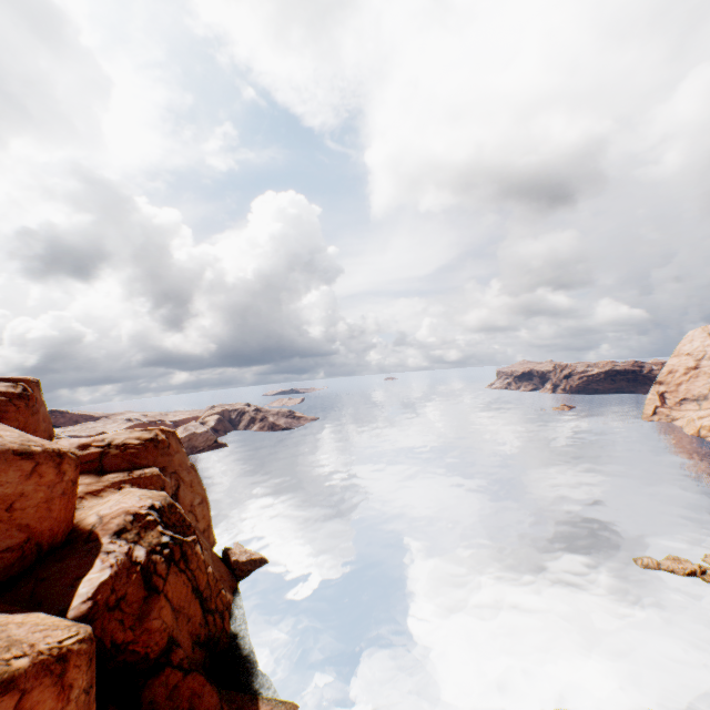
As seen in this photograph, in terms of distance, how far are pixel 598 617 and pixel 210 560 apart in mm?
42349

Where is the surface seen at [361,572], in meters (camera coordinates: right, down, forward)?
(0.77, 27.67, 45.06)

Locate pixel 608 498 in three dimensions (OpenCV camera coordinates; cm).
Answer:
(4246, 2407, 5947)

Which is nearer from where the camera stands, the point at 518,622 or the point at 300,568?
the point at 518,622

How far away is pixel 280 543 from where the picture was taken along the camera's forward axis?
54.5 meters

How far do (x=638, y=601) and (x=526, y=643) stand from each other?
13.8m

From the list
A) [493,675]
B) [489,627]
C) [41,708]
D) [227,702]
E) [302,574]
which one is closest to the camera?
[41,708]

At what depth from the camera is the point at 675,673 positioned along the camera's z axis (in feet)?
92.5

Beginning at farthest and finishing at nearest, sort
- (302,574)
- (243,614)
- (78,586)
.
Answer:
(302,574) > (243,614) > (78,586)

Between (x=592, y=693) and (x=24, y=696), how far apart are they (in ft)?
120

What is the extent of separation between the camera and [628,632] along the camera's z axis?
32.4 meters

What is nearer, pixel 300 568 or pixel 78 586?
pixel 78 586

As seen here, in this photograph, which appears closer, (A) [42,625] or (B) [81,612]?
(A) [42,625]

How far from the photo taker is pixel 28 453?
27156 millimetres

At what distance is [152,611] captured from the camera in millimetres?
25625

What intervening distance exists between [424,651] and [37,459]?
3659 centimetres

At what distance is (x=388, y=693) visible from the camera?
28641mm

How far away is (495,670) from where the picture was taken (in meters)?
29.8

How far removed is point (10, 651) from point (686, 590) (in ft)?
183

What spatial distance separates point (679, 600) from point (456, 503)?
31.0 m

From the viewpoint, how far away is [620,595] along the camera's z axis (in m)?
37.2

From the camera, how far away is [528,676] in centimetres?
2909

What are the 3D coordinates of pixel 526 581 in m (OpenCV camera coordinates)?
(19.58, 25.92, 40.56)
